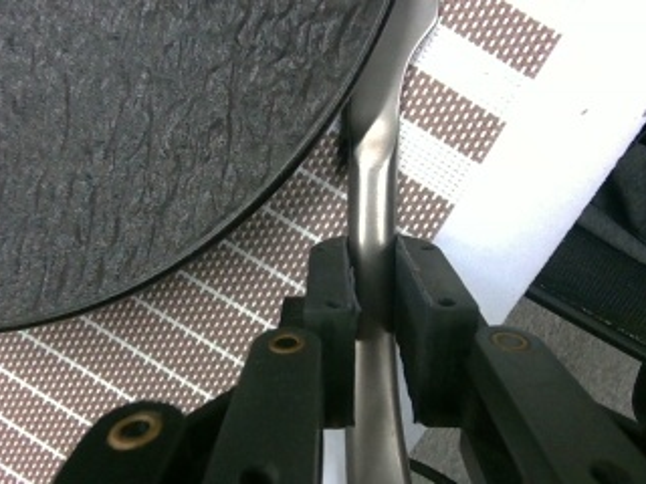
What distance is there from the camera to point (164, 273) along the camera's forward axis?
92 millimetres

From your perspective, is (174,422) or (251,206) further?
(251,206)

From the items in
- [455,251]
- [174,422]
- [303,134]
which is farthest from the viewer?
[455,251]

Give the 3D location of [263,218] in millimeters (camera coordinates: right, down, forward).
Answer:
(-15, -6, 111)

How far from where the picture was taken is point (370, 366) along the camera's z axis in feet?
0.304

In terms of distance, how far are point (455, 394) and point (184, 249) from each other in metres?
0.060

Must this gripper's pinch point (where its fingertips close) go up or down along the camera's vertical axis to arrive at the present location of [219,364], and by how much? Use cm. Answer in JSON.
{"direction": "down", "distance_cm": 2.5}

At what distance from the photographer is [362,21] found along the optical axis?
8.2cm

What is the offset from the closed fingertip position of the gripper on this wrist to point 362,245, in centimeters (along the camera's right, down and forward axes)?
(-0.5, -0.7, -2.4)

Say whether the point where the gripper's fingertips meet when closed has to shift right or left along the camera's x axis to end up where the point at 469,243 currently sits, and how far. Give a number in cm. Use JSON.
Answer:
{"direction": "right", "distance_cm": 2.3}

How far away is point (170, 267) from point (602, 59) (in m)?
0.108

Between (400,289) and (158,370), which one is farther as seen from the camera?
(158,370)

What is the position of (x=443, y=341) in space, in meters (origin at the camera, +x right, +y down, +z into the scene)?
(0.020, 0.017, 0.073)

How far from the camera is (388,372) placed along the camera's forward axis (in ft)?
0.304

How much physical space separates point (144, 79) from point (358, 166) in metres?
0.051

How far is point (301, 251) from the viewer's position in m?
0.111

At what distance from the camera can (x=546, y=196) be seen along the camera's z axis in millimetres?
104

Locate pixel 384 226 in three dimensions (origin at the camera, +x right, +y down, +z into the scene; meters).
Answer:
(0.013, -0.003, 0.089)

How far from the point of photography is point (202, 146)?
93 mm

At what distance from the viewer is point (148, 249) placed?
0.305ft

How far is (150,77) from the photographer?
96 mm

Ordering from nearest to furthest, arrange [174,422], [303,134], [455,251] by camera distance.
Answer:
[174,422], [303,134], [455,251]

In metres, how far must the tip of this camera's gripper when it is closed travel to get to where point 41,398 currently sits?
0.098

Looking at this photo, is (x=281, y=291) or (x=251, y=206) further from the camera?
(x=281, y=291)

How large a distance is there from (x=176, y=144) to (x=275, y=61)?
0.027 metres

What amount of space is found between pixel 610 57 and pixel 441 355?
0.082m

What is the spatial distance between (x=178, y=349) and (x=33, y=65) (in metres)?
0.076
